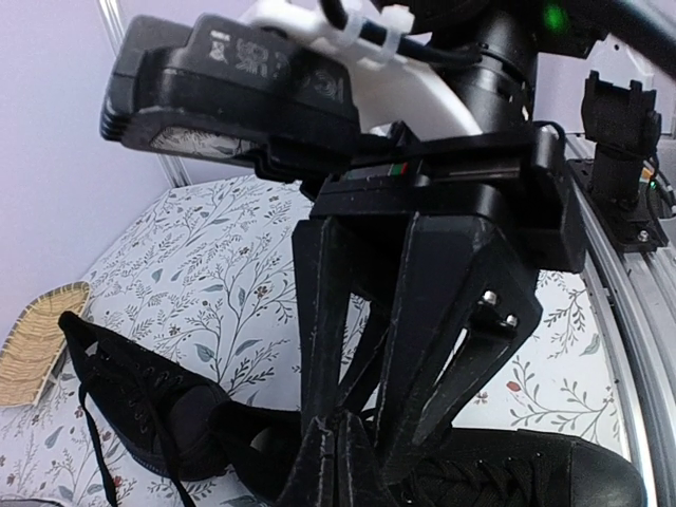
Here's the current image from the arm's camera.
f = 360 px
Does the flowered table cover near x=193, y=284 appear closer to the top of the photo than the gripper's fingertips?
Yes.
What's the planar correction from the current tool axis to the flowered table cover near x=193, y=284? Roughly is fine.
Left 17 centimeters, down 13 centimeters.
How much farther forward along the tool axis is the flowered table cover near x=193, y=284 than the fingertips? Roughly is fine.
Around 29 centimeters.
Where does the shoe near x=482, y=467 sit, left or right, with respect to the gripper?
Right.
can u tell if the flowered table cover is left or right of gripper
Left.
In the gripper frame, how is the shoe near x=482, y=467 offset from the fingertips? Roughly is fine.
Right 7 centimeters, down 7 centimeters, forward 2 centimeters.
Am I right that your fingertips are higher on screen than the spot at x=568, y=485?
Yes.
